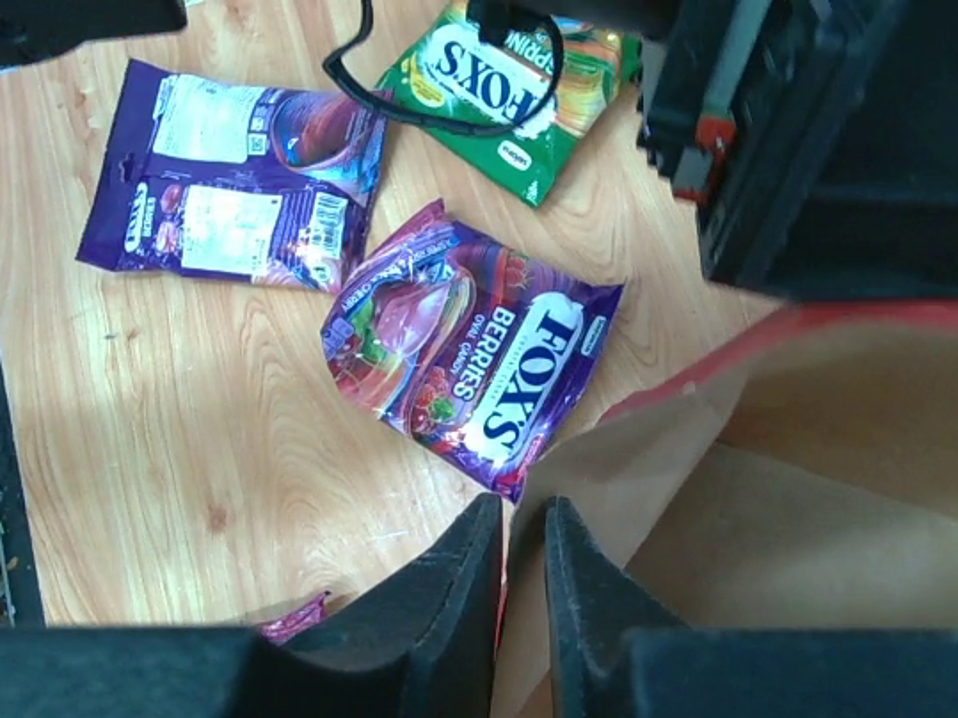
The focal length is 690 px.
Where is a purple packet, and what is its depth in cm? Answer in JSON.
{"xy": [228, 182], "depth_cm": 41.3}
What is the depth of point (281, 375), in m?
0.413
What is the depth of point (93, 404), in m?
0.422
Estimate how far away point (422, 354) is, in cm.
37.8
